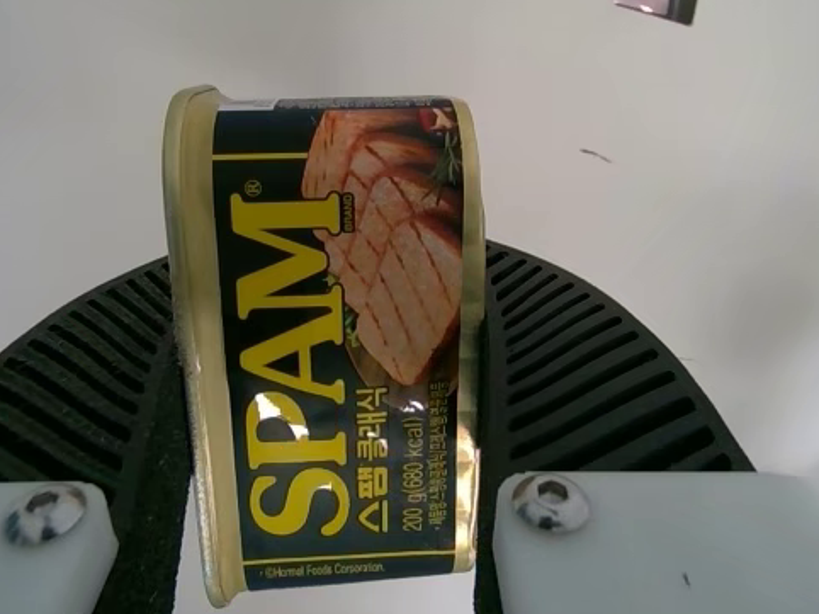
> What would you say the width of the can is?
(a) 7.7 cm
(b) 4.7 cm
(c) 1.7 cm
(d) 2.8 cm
b
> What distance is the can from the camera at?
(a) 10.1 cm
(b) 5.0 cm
a
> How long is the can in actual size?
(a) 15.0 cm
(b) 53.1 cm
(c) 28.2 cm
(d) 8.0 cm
d
